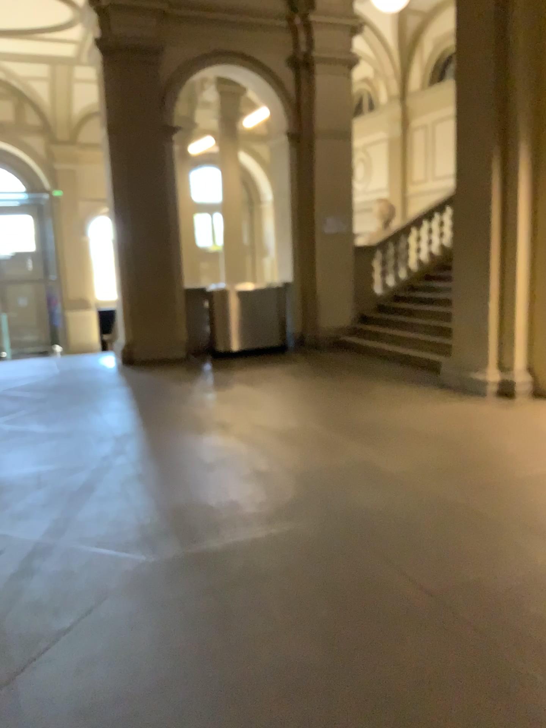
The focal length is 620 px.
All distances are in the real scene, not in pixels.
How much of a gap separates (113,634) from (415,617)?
1.19 metres

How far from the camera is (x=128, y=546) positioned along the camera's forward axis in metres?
3.16

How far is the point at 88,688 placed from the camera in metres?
2.14

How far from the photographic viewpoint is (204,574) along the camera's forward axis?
2.85 meters

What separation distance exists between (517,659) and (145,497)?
228cm

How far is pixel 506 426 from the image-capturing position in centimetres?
491

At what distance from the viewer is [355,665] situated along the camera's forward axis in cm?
219

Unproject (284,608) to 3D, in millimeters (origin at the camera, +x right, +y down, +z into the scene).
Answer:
(42, 1016, 2559)

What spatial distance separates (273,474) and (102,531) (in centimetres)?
121

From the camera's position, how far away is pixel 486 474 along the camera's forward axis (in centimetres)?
394

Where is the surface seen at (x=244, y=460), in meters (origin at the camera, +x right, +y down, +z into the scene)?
(-0.21, 0.70, 4.38)

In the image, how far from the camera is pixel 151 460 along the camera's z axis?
4418mm

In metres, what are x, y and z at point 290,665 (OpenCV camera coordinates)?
(0.06, 1.08, 2.21)

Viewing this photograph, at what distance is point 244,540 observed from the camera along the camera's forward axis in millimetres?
3188

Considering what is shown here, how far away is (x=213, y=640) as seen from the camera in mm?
2365

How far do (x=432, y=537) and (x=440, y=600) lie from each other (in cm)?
57
